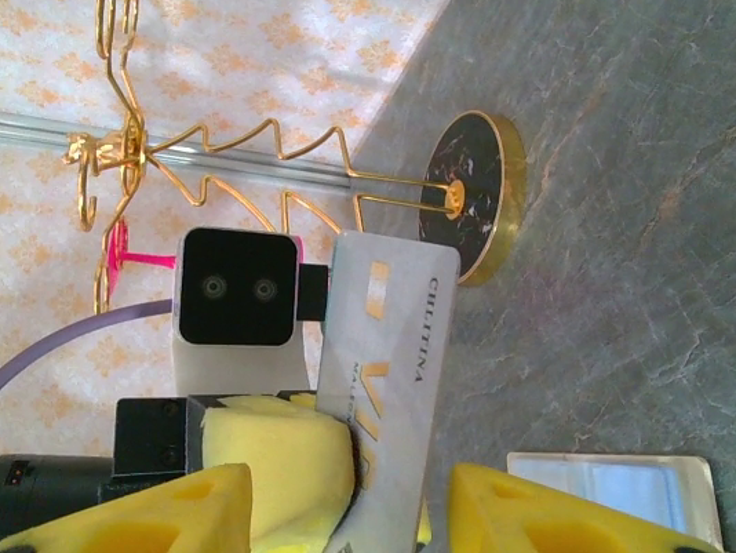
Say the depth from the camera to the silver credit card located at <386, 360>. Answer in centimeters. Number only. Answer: 10.4
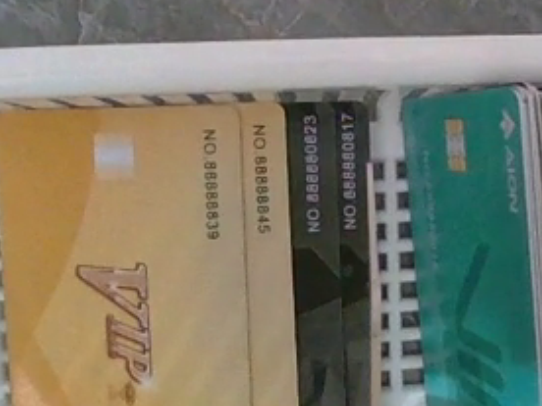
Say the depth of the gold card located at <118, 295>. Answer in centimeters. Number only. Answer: 18.1
